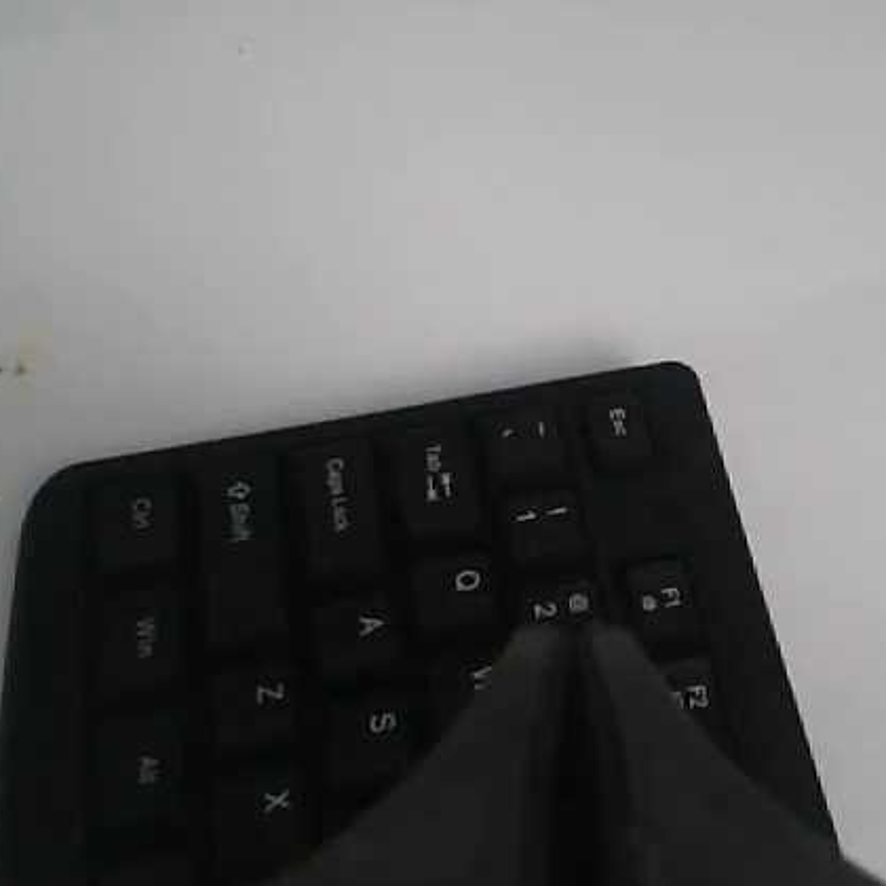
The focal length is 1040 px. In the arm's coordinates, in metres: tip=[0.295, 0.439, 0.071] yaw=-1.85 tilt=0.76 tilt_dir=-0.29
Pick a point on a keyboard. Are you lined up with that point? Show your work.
Keyboard: pixel (256, 621)
Where the gripper would land if it went straight down: (550, 818)
Gap right in the picture: about -0.055 m
Gap up in the picture: about 0.033 m
Picture right, in the arm's axes = (cos(yaw), sin(yaw)) = (cos(-1.85), sin(-1.85)) = (-0.276, -0.961)
Picture up, in the arm's axes = (-sin(yaw), cos(yaw)) = (0.961, -0.276)
Move = gap right * picture right + gap up * picture up = -0.055 * (-0.276, -0.961) + 0.033 * (0.961, -0.276) = (0.047, 0.044) m
Target = tip + move = (0.295, 0.439) + (0.047, 0.044) = (0.342, 0.483) m
Length of the move = sqrt(0.047^2 + 0.044^2) = 0.064 m
Lined up (within 0.02 m)? 0.064 >= 0.02, so no
